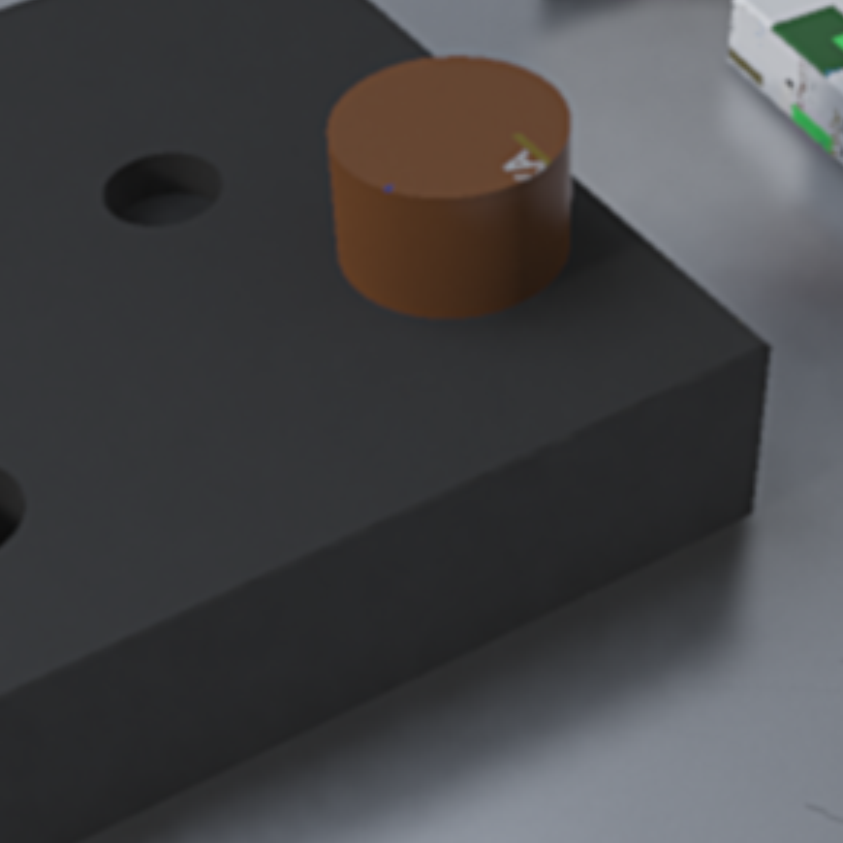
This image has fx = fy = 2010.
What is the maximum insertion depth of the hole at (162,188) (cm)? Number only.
0.8

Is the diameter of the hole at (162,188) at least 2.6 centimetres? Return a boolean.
false

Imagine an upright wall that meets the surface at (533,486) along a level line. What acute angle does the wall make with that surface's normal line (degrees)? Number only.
90

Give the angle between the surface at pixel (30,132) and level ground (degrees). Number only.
0

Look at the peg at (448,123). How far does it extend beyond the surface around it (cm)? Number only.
2.0

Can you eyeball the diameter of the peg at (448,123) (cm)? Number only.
3.2

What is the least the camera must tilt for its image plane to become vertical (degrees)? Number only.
43

